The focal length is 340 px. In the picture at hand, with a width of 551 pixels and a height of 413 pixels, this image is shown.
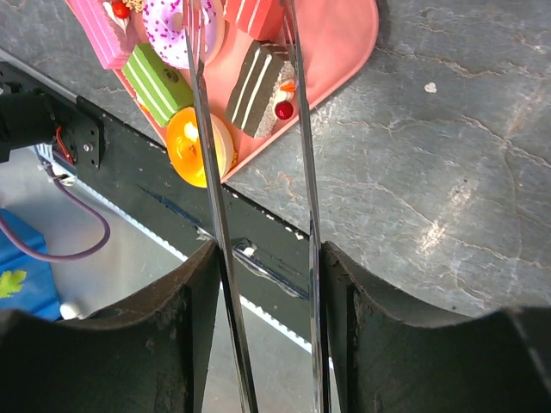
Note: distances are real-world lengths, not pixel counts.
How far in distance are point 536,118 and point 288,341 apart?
301mm

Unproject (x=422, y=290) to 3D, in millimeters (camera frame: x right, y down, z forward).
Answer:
(120, 67, 271)

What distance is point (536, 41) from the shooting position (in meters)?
0.181

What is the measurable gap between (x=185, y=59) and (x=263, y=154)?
0.098m

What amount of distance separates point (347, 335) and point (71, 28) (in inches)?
16.57

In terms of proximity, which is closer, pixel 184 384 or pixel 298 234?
pixel 184 384

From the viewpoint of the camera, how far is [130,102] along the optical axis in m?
0.356

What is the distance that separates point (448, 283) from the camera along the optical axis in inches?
10.15

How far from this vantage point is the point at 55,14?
36.2 centimetres

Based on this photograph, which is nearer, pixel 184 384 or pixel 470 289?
pixel 184 384

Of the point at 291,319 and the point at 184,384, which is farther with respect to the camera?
the point at 291,319

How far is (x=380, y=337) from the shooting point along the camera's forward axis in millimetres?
65

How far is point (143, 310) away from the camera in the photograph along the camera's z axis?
0.250ft

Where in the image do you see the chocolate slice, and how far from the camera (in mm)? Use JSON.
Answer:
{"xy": [256, 86], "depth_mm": 244}

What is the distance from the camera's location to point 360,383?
8.1cm

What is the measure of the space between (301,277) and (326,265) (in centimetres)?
20.9

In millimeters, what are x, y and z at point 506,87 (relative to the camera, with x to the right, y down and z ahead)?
(136, -70, 195)

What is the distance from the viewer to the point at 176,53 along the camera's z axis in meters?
0.258
